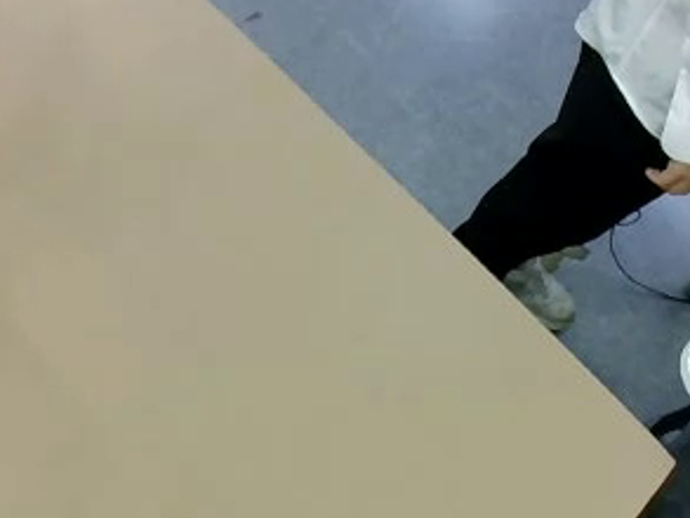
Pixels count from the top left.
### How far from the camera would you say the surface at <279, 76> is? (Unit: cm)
93

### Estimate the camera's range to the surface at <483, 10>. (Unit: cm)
236

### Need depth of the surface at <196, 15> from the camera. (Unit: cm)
96

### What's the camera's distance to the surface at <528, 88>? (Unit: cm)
224

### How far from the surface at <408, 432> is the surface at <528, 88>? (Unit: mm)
1661

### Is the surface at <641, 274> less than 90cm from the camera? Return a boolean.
false

